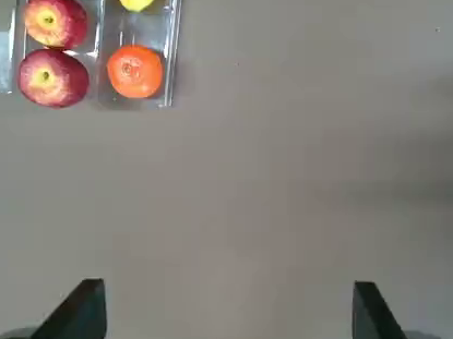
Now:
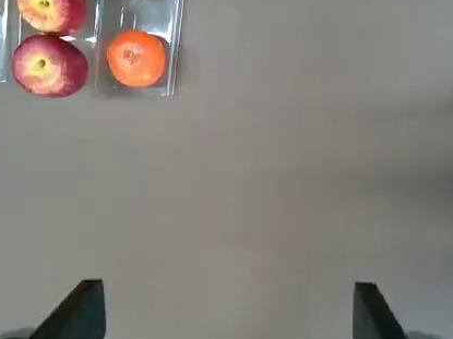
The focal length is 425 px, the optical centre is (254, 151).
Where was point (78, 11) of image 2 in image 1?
[80, 27]
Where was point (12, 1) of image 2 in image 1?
[19, 18]
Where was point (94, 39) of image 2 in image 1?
[95, 53]
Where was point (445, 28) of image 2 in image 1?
[428, 40]
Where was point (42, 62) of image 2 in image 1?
[45, 74]
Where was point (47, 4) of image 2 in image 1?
[51, 21]
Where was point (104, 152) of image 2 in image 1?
[104, 161]
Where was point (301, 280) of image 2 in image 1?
[295, 285]
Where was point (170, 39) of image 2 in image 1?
[167, 53]
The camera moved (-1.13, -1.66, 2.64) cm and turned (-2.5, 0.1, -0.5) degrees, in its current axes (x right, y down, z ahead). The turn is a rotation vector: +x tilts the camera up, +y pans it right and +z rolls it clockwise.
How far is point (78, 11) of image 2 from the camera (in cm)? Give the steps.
Same point in image 1: (80, 27)
Lens distortion: small
Without the rotation = (80, 27) rotated by (2.5, -0.1, 0.5) degrees = (78, 5)
Parallax in y = 5 - 11 = -6 px, too small to triangulate
Depth: about 53.4 cm
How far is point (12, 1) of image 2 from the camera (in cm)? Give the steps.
Same point in image 1: (19, 18)
Lens distortion: small
Without the rotation = (19, 18) rotated by (2.5, -0.1, 0.5) degrees = (16, -5)
Parallax in y = -5 - 1 = -6 px, too small to triangulate
Depth: about 59.6 cm
